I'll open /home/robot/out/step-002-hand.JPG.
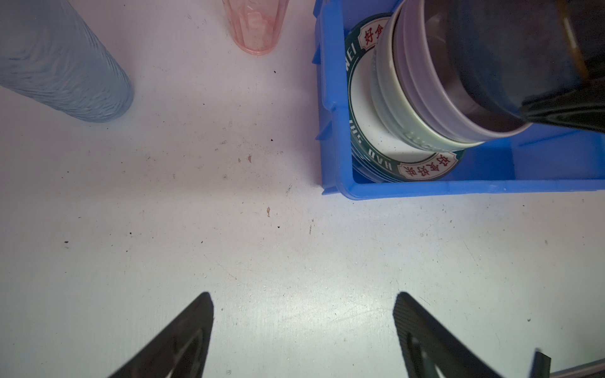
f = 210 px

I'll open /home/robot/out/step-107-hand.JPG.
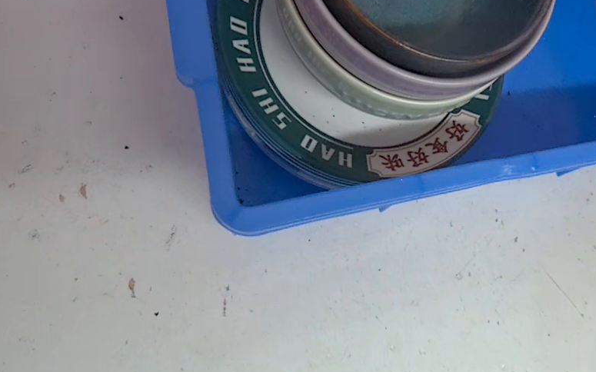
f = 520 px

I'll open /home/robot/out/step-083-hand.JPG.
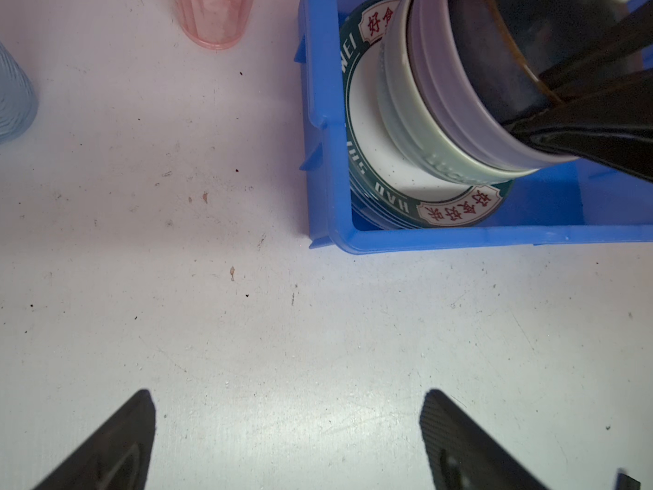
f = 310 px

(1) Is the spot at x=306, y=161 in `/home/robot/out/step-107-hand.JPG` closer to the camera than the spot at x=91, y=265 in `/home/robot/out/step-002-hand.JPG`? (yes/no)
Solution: no
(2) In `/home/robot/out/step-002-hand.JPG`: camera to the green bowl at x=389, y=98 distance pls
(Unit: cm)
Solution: 20.0
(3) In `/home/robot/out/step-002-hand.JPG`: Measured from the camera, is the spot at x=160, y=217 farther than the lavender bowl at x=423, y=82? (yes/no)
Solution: yes
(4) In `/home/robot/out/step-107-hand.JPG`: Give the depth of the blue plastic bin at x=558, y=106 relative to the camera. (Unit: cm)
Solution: 39.6
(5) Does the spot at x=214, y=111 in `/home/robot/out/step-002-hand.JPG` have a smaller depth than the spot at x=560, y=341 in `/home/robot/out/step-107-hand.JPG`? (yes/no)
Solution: yes
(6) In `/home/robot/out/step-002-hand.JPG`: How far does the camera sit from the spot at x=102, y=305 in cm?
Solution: 21.0
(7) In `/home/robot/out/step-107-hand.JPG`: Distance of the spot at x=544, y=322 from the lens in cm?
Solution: 36.8
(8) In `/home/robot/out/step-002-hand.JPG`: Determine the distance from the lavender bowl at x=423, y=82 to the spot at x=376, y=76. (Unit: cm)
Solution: 5.6
